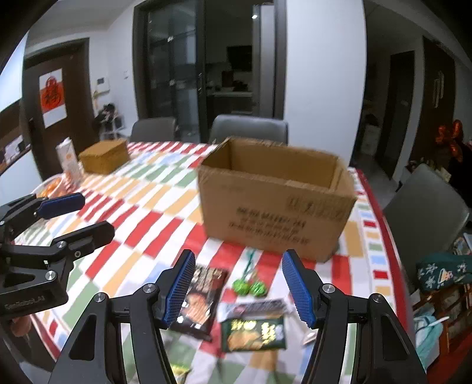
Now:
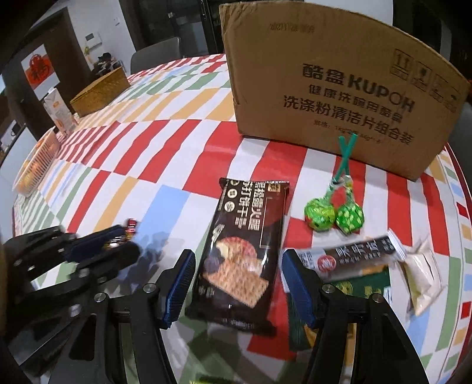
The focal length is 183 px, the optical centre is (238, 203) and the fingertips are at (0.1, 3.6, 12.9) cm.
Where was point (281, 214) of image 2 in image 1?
[221, 285]
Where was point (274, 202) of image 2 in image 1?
[217, 280]
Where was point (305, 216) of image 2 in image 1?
[232, 287]
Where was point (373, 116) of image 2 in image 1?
[279, 232]
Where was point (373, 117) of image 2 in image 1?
[279, 232]
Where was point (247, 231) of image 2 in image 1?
[201, 292]
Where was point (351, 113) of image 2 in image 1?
[265, 231]
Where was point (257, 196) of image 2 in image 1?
[208, 276]
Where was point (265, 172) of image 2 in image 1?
[217, 262]
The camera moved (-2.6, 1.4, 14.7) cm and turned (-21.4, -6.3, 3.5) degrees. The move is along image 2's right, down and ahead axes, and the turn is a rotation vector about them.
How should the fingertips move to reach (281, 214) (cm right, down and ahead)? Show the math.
Same point in image 1: (221, 285)
Lens distortion: too large to triangulate
Depth by eye: about 13.5 cm
Right of the camera = (x - centre x) * depth / focal length = (281 - 238) * 13.5 / 183 = 3.2 cm
Down from the camera = (y - centre y) * depth / focal length = (214 - 203) * 13.5 / 183 = 0.8 cm
From the fingertips = (right, down, depth) - fingertips = (3.2, 0.8, 13.5) - (0.1, 3.6, 12.9) = (3.1, -2.8, 0.6) cm
Between the fingers? no
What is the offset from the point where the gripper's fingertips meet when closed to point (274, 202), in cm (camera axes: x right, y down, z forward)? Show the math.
Same point in image 1: (217, 280)
Lens distortion: too large to triangulate
Depth by eye: about 13.8 cm
Right of the camera = (x - centre x) * depth / focal length = (274 - 238) * 13.8 / 183 = 2.7 cm
Down from the camera = (y - centre y) * depth / focal length = (202 - 203) * 13.8 / 183 = -0.1 cm
From the fingertips = (right, down, depth) - fingertips = (2.7, -0.1, 13.8) - (0.1, 3.6, 12.9) = (2.6, -3.7, 0.9) cm
Between the fingers? no
